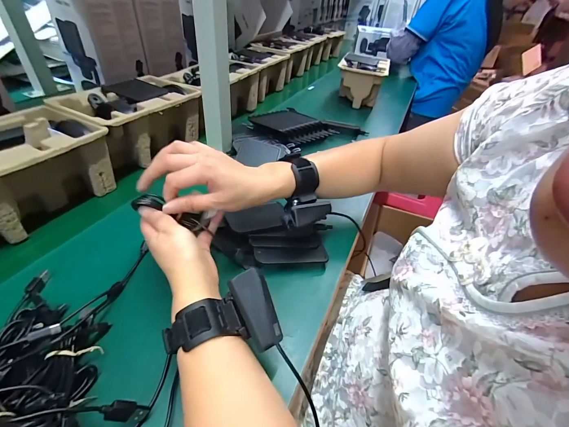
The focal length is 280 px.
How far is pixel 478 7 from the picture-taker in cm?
100.5

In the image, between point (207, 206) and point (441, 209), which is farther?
point (207, 206)

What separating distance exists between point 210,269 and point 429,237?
21.6 cm

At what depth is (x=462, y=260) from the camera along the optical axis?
8.71 inches

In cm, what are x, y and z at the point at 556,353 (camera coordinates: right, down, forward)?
(13.0, 6.7, 13.2)

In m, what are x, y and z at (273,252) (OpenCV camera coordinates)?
(-0.014, 0.051, 0.369)

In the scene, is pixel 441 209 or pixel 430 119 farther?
pixel 430 119

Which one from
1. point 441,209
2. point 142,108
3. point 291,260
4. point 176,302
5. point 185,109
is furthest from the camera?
point 185,109

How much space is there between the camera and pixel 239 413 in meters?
0.193

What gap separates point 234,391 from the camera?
0.205m

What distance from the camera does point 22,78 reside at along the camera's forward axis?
0.754m

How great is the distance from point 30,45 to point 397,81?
121.5cm

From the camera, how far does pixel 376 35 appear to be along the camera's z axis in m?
1.371

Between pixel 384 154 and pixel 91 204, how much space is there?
46.5cm

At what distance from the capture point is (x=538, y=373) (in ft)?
0.473

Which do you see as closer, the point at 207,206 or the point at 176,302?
the point at 176,302

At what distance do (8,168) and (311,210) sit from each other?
360mm

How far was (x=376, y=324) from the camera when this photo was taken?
33.3cm

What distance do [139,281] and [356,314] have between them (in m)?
0.280

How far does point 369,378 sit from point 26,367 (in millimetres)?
323

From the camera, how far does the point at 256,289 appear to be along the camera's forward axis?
0.846 feet

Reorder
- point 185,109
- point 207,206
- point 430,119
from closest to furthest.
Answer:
point 207,206 → point 185,109 → point 430,119

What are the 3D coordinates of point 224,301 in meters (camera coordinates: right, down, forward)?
(-0.056, 0.082, 0.257)
